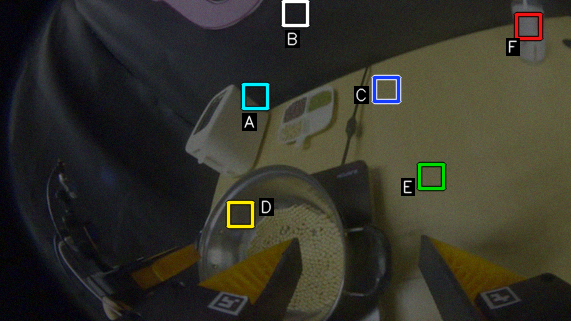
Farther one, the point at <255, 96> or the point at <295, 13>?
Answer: The point at <255, 96>.
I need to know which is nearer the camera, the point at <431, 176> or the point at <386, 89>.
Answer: The point at <431, 176>.
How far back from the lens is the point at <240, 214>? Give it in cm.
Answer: Around 38.1 cm.
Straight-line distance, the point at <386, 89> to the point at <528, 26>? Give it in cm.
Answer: Around 34.0 cm.
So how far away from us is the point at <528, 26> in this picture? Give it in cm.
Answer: Around 14.8 cm.
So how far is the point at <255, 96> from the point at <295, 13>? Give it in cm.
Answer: Around 32.2 cm.
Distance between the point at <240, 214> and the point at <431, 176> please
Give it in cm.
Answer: Around 31.0 cm.
